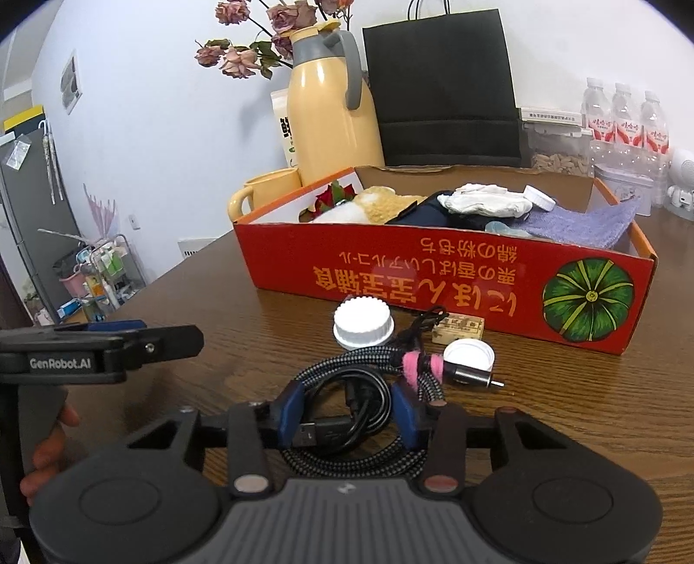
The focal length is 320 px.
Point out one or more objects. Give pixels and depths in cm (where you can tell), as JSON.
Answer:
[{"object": "small tan block", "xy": [459, 328], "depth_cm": 19.4}, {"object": "smaller white cap", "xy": [469, 354], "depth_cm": 17.6}, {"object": "white ribbed lid", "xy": [363, 323], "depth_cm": 20.8}, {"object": "pink tie", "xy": [411, 368]}, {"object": "red cardboard box", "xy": [434, 278], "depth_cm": 20.2}]

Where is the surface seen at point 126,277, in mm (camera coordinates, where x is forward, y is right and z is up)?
(1470, -1219, 194)

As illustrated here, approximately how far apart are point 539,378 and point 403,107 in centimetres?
50.8

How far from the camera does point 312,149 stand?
1.448 ft

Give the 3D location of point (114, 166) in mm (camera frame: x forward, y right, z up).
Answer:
(1153, -1140, 713)

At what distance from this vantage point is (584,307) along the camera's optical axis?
0.506ft

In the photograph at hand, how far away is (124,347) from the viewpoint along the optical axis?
0.122 metres

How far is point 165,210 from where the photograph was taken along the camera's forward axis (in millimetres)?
1135

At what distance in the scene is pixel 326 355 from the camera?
0.705 feet

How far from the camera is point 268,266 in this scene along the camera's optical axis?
284 millimetres

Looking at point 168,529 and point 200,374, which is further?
point 200,374

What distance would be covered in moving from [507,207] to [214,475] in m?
0.248

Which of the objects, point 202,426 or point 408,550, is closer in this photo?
point 408,550

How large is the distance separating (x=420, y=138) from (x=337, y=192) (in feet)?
0.891

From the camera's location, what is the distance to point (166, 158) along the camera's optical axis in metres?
0.967

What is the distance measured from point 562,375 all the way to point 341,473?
0.137 m

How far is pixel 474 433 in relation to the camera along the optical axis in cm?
8.5

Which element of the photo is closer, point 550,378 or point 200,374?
point 550,378
